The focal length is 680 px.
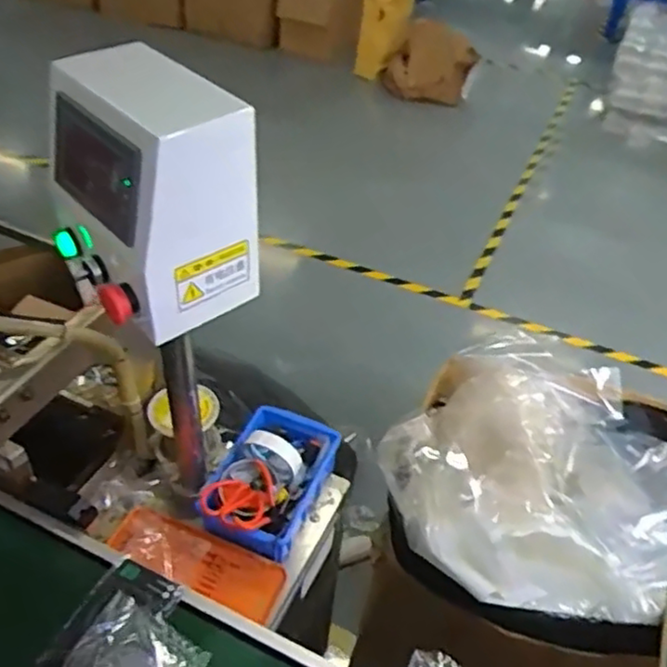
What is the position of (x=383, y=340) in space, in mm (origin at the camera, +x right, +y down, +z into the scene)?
(174, 24, 2367)

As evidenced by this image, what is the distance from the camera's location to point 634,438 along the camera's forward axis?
50.56 inches

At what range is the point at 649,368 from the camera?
7.024 feet

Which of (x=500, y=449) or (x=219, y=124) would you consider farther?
(x=500, y=449)

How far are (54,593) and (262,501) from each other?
0.267 m

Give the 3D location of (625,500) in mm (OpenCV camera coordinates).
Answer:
(526, 300, 1218)

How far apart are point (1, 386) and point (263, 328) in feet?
5.464

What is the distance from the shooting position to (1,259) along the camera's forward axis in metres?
1.685

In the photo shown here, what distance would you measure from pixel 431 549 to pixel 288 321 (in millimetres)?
1365

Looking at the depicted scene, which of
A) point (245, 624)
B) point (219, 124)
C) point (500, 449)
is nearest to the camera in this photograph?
point (219, 124)

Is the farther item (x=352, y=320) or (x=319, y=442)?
(x=352, y=320)

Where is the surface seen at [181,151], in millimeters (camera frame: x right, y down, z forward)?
(-116, -138, 515)

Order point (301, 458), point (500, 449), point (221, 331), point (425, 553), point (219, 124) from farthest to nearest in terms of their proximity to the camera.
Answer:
point (221, 331) > point (500, 449) > point (425, 553) > point (301, 458) > point (219, 124)

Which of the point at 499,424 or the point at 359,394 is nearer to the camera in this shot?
the point at 499,424

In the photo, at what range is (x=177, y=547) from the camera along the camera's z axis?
81.0 cm

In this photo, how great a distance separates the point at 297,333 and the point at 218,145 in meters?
1.852

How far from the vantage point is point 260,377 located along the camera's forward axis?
1.749 meters

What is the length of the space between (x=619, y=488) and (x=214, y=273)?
0.942 metres

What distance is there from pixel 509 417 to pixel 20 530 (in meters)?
0.751

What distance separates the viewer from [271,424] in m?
0.979

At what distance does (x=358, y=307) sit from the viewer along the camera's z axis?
2.355 meters

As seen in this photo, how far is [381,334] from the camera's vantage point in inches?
92.90

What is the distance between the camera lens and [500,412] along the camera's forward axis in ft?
3.748
